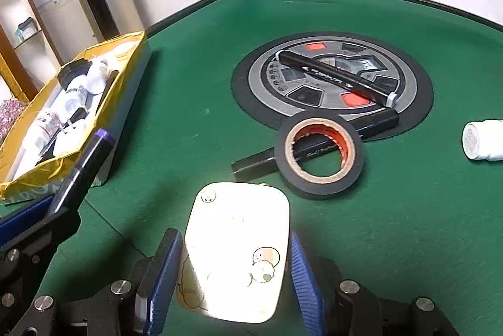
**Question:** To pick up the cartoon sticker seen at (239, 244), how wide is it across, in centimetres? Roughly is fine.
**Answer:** 4 cm

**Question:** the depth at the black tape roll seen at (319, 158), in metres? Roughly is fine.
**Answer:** 0.19 m

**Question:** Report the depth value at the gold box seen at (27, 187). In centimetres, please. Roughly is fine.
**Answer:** 21 cm

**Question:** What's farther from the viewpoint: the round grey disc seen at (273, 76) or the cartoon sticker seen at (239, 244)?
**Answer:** the round grey disc

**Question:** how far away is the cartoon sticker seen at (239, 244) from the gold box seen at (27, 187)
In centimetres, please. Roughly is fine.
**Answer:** 23 cm

